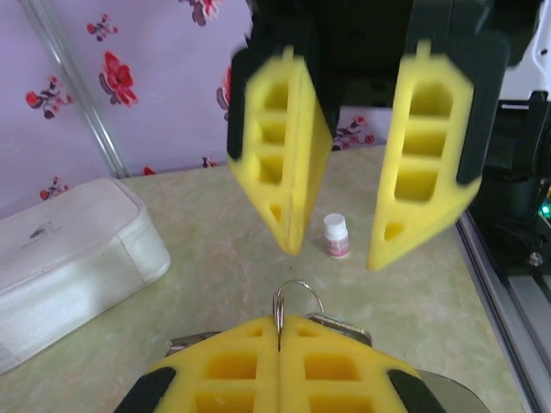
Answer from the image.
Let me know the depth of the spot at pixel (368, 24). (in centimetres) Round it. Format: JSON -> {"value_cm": 11}
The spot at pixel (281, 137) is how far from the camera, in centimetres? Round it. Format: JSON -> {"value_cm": 12}
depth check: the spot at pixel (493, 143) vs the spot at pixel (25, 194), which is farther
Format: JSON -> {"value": "spot at pixel (25, 194)"}
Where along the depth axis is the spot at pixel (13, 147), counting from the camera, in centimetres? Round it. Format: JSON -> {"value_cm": 63}
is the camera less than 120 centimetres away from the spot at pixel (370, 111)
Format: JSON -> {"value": true}
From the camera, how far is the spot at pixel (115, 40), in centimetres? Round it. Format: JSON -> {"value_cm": 71}
